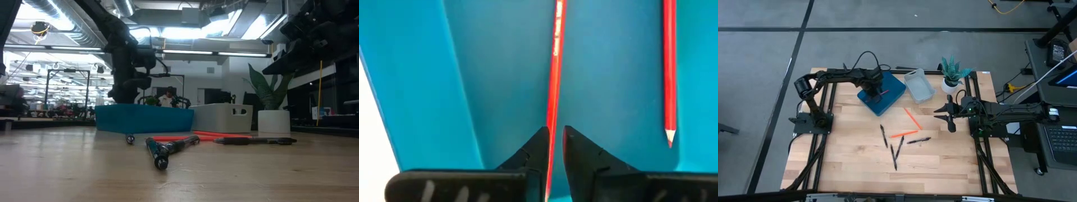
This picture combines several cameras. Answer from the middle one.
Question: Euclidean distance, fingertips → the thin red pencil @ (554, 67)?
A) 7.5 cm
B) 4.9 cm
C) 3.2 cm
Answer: B

